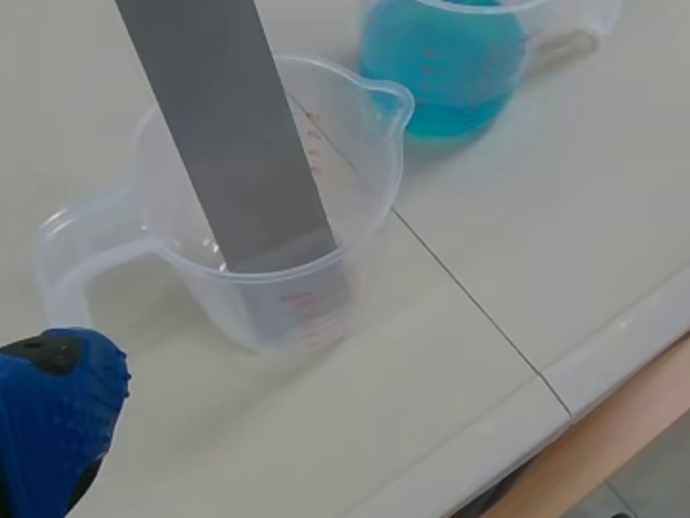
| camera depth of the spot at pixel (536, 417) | 30.0 centimeters. |
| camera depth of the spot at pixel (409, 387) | 30.7 centimeters. |
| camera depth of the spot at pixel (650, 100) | 38.5 centimeters. |
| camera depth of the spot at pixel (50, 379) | 9.4 centimeters. |
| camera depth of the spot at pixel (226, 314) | 29.1 centimeters. |
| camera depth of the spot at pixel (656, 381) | 55.0 centimeters. |
